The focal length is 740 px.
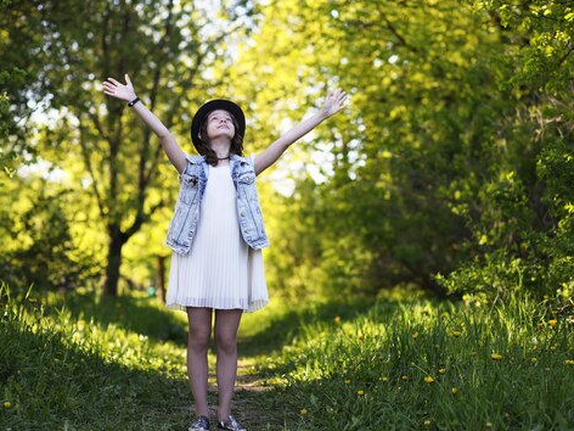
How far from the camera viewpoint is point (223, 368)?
490 centimetres

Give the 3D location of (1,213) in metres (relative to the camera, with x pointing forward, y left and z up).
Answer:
(11.02, 4.29, 0.03)

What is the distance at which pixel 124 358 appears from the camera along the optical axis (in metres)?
7.50

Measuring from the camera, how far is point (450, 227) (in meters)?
11.5

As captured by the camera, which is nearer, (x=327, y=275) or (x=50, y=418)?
(x=50, y=418)

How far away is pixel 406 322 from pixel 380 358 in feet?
3.77

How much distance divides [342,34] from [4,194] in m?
6.26

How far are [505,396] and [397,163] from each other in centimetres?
748

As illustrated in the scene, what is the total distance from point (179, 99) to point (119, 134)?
1.34m

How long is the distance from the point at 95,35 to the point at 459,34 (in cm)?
647

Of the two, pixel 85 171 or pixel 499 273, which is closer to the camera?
pixel 499 273

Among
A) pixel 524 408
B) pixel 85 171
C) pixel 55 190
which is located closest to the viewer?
pixel 524 408

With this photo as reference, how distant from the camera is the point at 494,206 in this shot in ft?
28.0

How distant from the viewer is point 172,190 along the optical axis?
15.6 meters

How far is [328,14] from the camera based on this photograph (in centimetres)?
1269

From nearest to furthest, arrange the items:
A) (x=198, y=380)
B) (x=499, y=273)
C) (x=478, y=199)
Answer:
(x=198, y=380) → (x=499, y=273) → (x=478, y=199)

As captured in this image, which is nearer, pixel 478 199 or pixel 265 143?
pixel 478 199

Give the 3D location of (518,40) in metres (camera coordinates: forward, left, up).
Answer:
(10.11, -3.15, 2.37)

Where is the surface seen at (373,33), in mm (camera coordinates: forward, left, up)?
(12422, -1457, 3047)

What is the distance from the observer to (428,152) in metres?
10.8

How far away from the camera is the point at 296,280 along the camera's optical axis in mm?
21742

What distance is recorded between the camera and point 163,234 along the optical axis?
76.7 ft

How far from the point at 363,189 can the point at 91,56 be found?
5.44 metres
